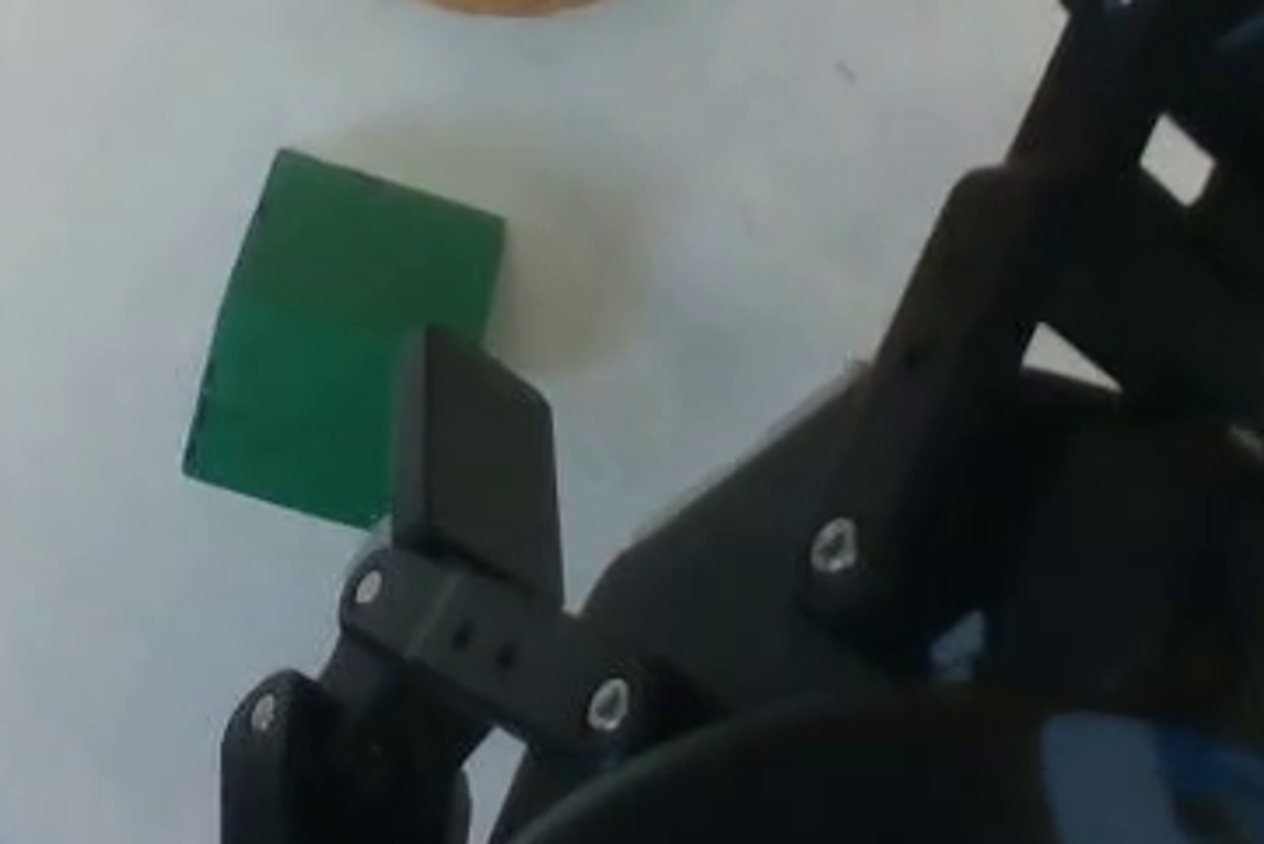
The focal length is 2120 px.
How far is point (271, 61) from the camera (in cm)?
41.7
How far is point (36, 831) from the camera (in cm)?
58.3
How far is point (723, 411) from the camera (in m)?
0.453
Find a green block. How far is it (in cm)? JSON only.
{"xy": [355, 257], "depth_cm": 41.0}
